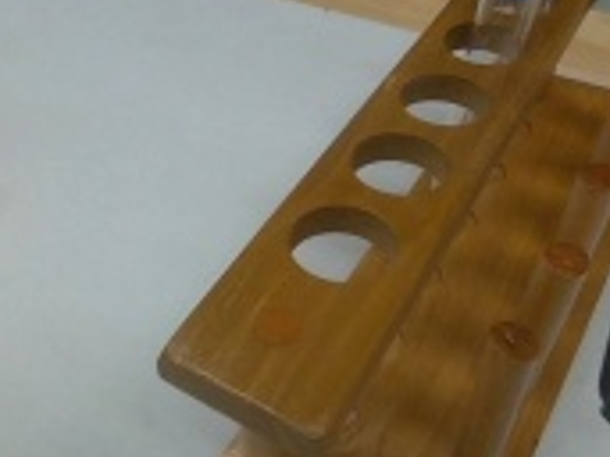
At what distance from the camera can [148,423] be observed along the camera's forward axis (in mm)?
232

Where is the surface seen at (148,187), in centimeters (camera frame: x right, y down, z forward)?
(-6.4, -1.7, 30.9)

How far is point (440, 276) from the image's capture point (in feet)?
0.85

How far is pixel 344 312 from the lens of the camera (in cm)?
15.6

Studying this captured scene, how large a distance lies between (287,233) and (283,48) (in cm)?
23.4

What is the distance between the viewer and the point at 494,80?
0.705 ft

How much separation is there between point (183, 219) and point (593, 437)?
0.495 ft

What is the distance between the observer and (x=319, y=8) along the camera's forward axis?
414mm

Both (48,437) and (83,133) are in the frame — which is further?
(83,133)

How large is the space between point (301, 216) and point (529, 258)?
0.12m

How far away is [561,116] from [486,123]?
13.3 centimetres

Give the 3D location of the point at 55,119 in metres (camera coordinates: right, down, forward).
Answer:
(-0.114, -0.050, 0.341)

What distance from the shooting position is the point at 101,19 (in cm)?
40.7

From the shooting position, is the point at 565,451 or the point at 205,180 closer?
the point at 565,451

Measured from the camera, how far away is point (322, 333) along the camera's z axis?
15.2cm

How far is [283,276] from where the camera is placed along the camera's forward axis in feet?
0.53

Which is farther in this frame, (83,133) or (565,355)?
(83,133)

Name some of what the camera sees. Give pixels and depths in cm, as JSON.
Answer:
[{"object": "wooden rack", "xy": [404, 223], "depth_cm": 17.5}]
